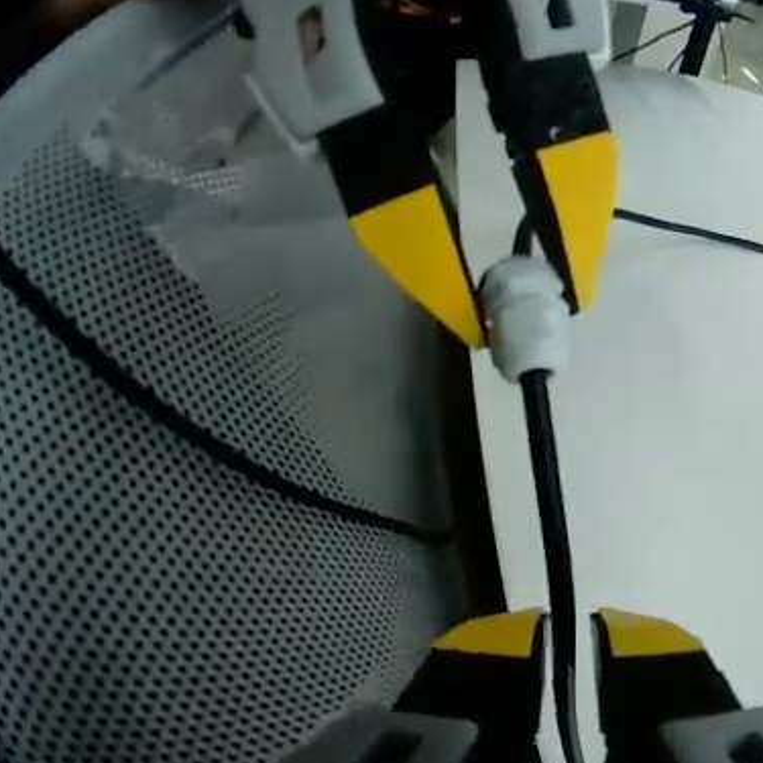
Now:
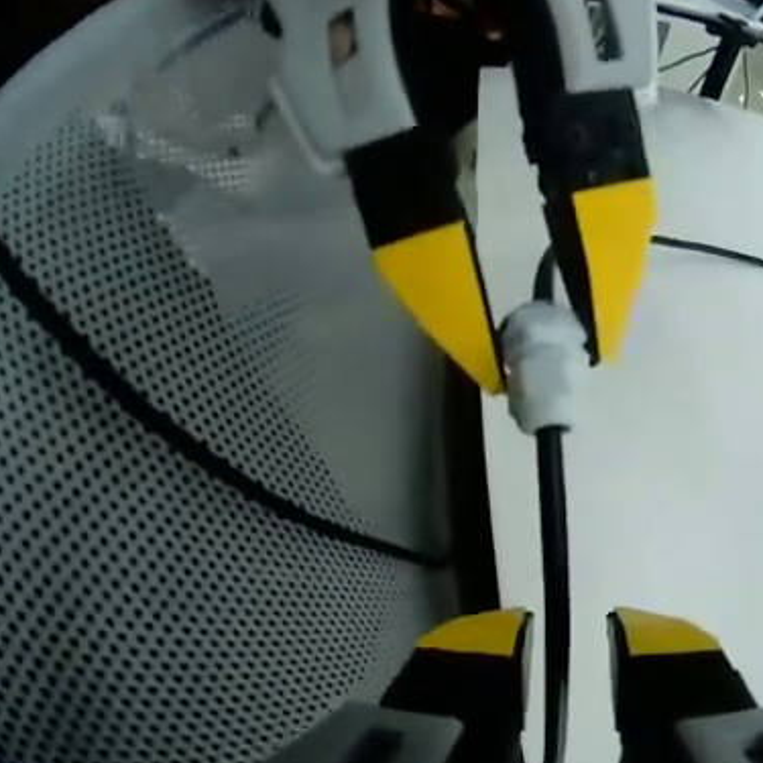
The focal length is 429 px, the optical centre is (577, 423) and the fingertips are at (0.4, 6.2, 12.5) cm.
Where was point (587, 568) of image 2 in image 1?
[587, 541]
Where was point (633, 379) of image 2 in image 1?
[622, 352]
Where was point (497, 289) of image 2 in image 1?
[476, 256]
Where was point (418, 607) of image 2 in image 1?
[424, 583]
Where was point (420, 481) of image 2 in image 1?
[416, 462]
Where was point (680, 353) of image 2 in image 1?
[671, 328]
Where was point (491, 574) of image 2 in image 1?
[492, 551]
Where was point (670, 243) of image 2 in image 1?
[657, 223]
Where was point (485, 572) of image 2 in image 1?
[486, 552]
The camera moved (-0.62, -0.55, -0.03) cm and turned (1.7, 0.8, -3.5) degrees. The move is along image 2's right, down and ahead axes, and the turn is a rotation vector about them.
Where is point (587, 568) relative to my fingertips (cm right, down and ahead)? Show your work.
Match in image 1: (587, 541)
Lens distortion: small
Corrected for the turn = (587, 541) rotated by (-1.7, -0.8, 3.5) degrees = (573, 555)
Shift in x = 573 − 587 = -14 px
Pixels from centre = 573 − 577 = -4 px
Depth = (focal length × move right − pixels from centre × move ahead) / shift = (429 × (-0.62) − (-4) × (-0.03)) / (-14) = (-265.98 − 0.12) / (-14) = -266.1 / (-14) = 19.0 cm
Right of the camera ≈ 0.4 cm
Down from the camera ≈ 6.7 cm
From the fingertips = (right, down, depth) − fingertips = (0.4, 6.7, 19.0) − (0.4, 6.2, 12.5) = (0.0, 0.5, 6.5) cm
Is that point where the fingertips would close? no
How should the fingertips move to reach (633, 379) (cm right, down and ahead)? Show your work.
Match in image 1: (622, 352)
Lens distortion: too large to triangulate
Depth by eye ≈ 23.9 cm
Right of the camera = (x − centre x) × depth / focal length = (633 − 577) × 23.9 / 429 = 3.1 cm
Down from the camera = (y − centre y) × depth / focal length = (379 − 423) × 23.9 / 429 = -2.5 cm
From the fingertips = (right, down, depth) − fingertips = (3.1, -2.5, 23.9) − (0.4, 6.2, 12.5) = (2.7, -8.7, 11.4) cm
Is that point where the fingertips would close? no
